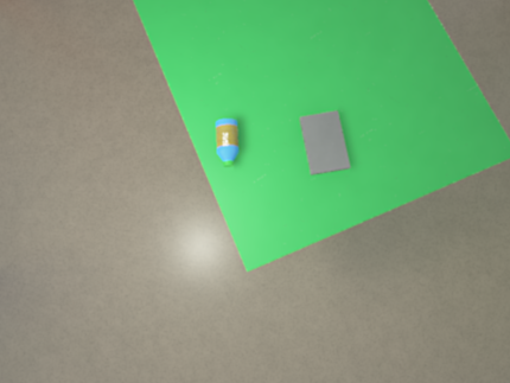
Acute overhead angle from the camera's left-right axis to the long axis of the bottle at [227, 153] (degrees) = 87 degrees
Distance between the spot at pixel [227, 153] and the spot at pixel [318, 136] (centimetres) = 26 cm
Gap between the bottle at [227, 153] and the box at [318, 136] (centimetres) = 18 cm
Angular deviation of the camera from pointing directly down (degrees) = 9 degrees
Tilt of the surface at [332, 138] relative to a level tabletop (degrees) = 0 degrees
